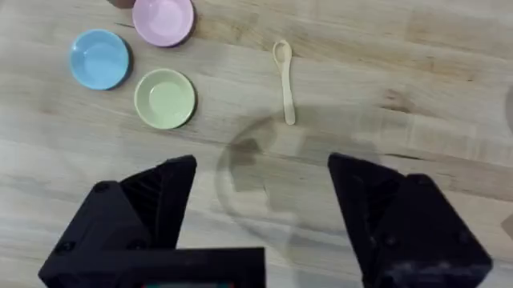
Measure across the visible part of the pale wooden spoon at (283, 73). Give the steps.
Physical span: about 10.8 cm
Edge pixels: (281, 39), (286, 121)
Span in pixels = sqrt((286 - 281)^2 + (121 - 39)^2) = 82 px
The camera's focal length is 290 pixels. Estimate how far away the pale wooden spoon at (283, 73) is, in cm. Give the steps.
Depth = focal length * physical span / span in pixels = 290 * 10.8 / 82 = 38.2 cm
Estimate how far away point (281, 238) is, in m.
0.399
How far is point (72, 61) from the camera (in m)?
0.383
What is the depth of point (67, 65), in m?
0.394
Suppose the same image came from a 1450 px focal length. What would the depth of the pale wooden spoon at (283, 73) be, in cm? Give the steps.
Depth = focal length * physical span / span in pixels = 1450 * 10.8 / 82 = 191.0 cm
